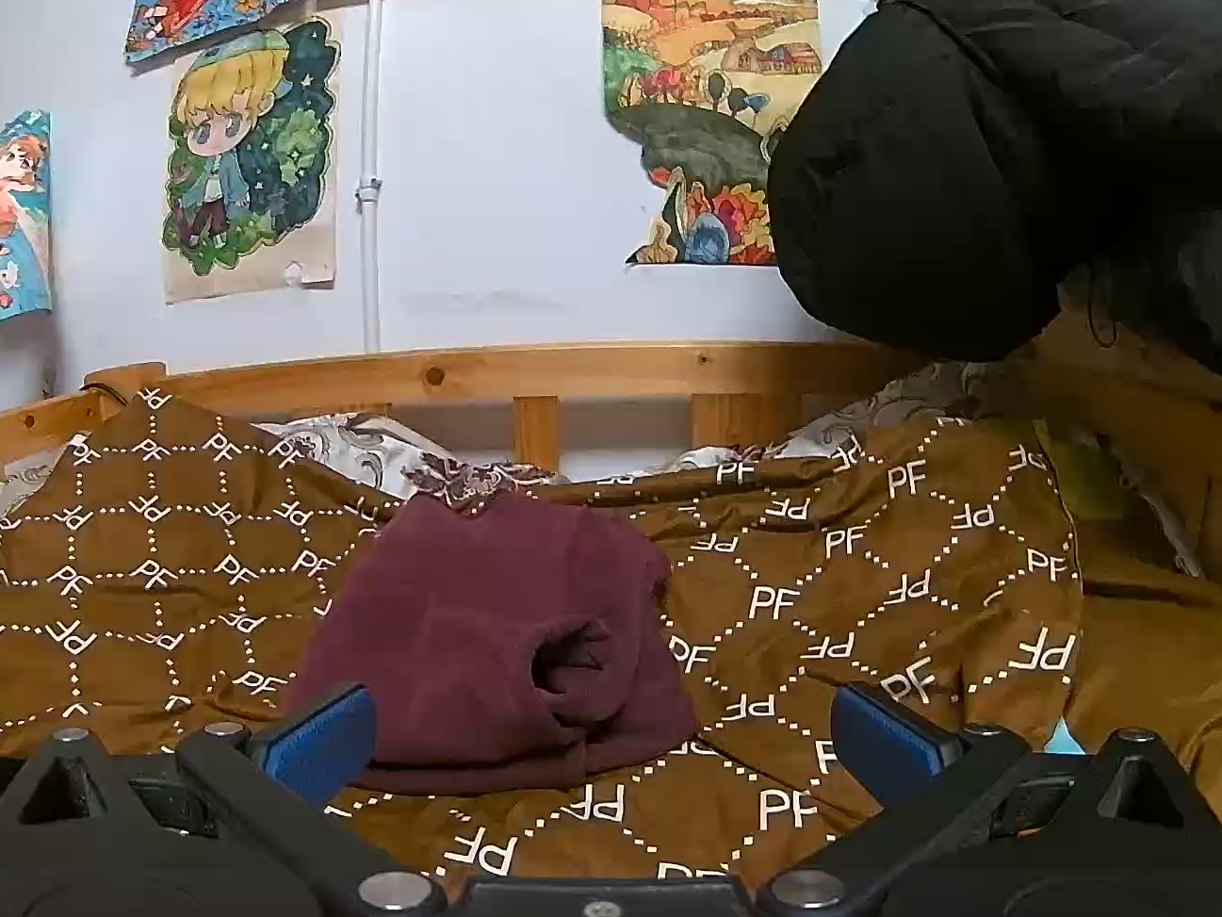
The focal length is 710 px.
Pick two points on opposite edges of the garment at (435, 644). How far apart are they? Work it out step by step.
Real size ≈ 21.8 cm
Opposite edges: (308, 649), (664, 637)
Size in pixels = √((664 − 308)² + (649 − 637)²) = 356 px
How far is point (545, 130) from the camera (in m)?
0.719
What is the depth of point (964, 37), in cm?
38.4
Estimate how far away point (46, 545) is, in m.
0.439
